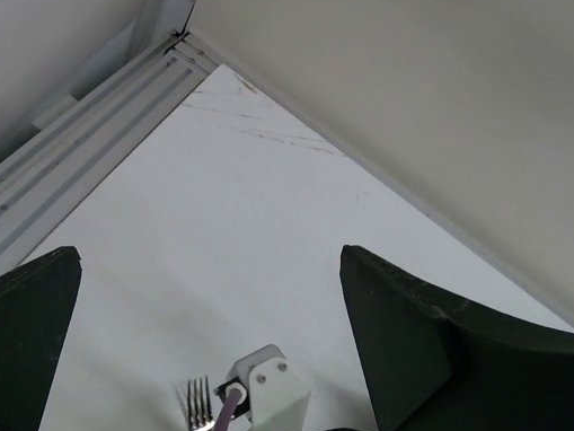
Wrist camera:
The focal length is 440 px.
Compared with the fingertips, the silver fork at (200, 410) sits off to the side by 0.018m to the left.
The distance between the lens and the silver fork at (200, 410) is 0.432m.
